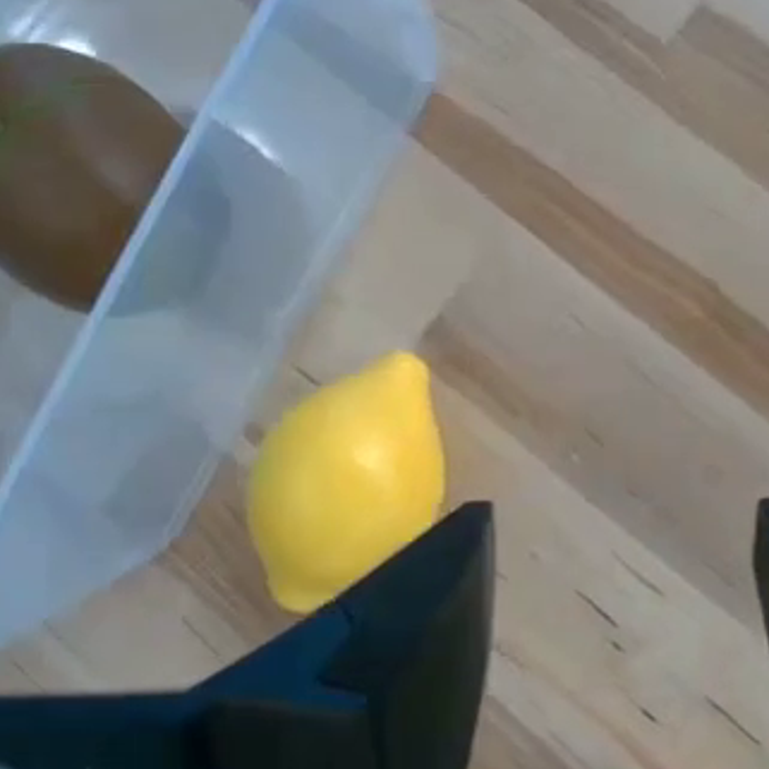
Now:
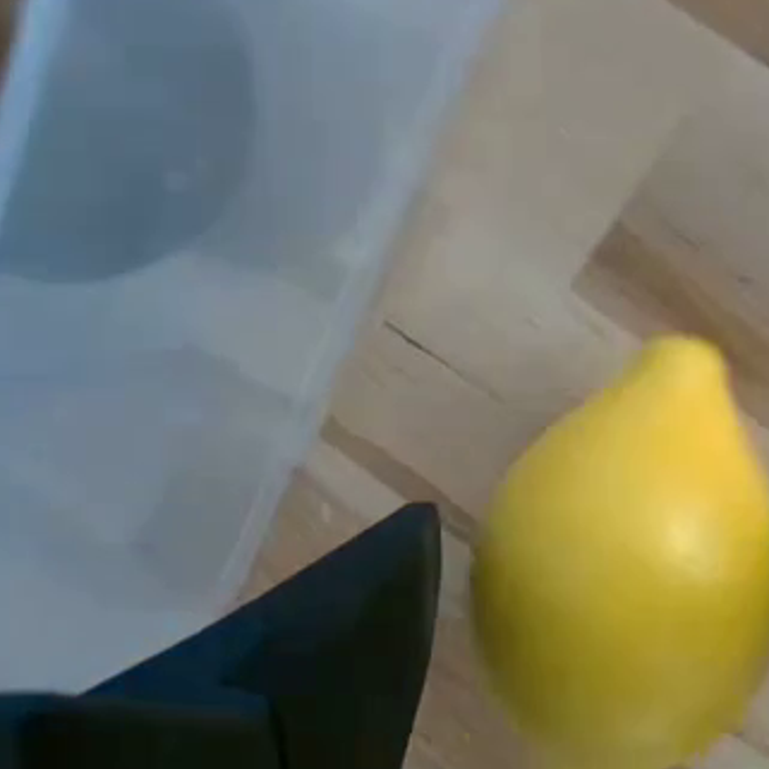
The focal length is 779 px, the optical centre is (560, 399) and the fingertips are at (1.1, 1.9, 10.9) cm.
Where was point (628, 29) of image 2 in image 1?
[455, 205]
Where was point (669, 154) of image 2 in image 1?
[475, 278]
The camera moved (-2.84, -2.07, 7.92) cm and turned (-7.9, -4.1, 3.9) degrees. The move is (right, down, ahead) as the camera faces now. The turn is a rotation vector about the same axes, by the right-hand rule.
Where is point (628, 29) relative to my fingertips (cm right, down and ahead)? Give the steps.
Match in image 1: (455, 205)
Lens distortion: small
Without the rotation = (455, 205) rotated by (7.9, 4.1, -3.9) degrees = (491, 94)
Shift in x = 491 - 628 = -137 px
Pixels from centre = 491 - 560 = -69 px
Depth = (focal length * move right - pixels from centre * move ahead) / shift = (779 * (-2.84) - (-69) * 7.92) / (-137) = (-2212.36 - (-546.48)) / (-137) = -1665.88 / (-137) = 12.2 cm
Right of the camera = (x - centre x) * depth / focal length = (628 - 560) * 12.2 / 779 = 1.1 cm
Down from the camera = (y - centre y) * depth / focal length = (29 - 399) * 12.2 / 779 = -5.8 cm
Offset = (right, down, depth) - fingertips = (1.1, -5.8, 12.2) - (1.1, 1.9, 10.9) = (0.0, -7.7, 1.3) cm
Would the fingertips close on that exact spot? no
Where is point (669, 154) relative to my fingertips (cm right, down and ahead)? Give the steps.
Match in image 1: (475, 278)
Lens distortion: small
Without the rotation = (475, 278) rotated by (7.9, 4.1, -3.9) degrees = (517, 170)
Shift in x = 517 - 669 = -152 px
Pixels from centre = 517 - 560 = -43 px
Depth = (focal length * move right - pixels from centre * move ahead) / shift = (779 * (-2.84) - (-43) * 7.92) / (-152) = (-2212.36 - (-340.56)) / (-152) = -1871.8 / (-152) = 12.3 cm
Right of the camera = (x - centre x) * depth / focal length = (669 - 560) * 12.3 / 779 = 1.7 cm
Down from the camera = (y - centre y) * depth / focal length = (154 - 399) * 12.3 / 779 = -3.9 cm
Offset = (right, down, depth) - fingertips = (1.7, -3.9, 12.3) - (1.1, 1.9, 10.9) = (0.6, -5.8, 1.4) cm
Would the fingertips close on that exact spot? no
